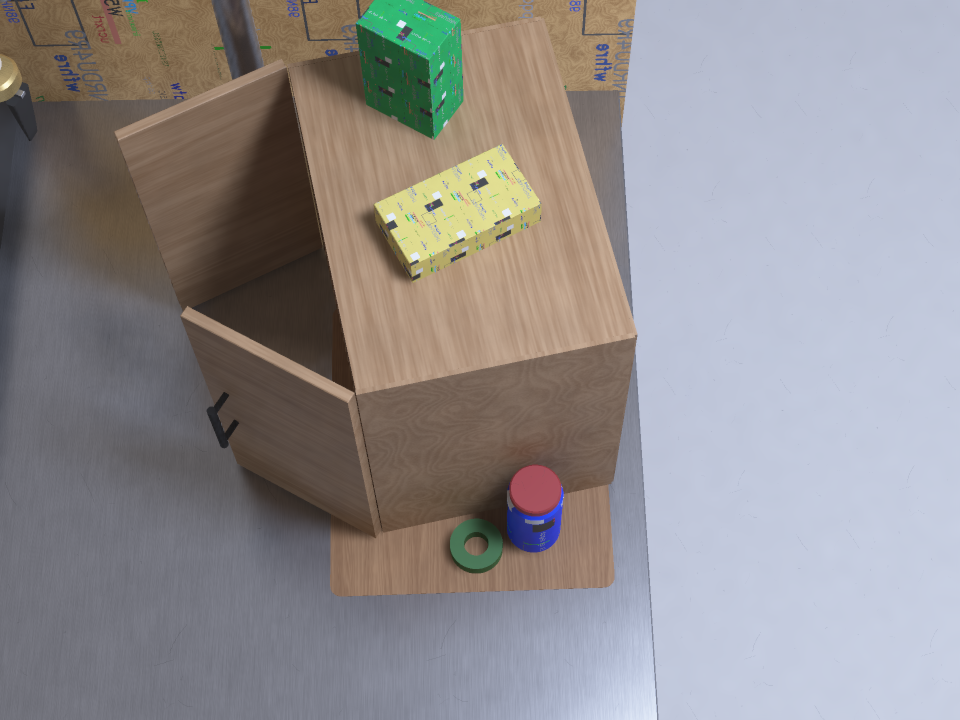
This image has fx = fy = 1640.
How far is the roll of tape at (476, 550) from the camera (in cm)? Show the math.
Physical span ≈ 7.1 cm
Edges: (476, 519), (476, 573)
Span in pixels = 573 - 519 = 54 px
Depth = focal length × physical span / span in pixels = 1640 × 7.1 / 54 = 215.6 cm
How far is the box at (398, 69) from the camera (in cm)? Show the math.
Physical span ≈ 11.2 cm
Edges: (362, 71), (461, 67)
Span in pixels = √((461 - 362)² + (71 - 67)²) = 99 px
Depth = focal length × physical span / span in pixels = 1640 × 11.2 / 99 = 185.5 cm
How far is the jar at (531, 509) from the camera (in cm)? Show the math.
Physical span ≈ 6.6 cm
Edges: (507, 509), (561, 509)
Span in pixels = 561 - 507 = 54 px
Depth = focal length × physical span / span in pixels = 1640 × 6.6 / 54 = 200.4 cm
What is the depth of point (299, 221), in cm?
223.4
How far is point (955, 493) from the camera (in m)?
3.11
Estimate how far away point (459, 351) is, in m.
1.77
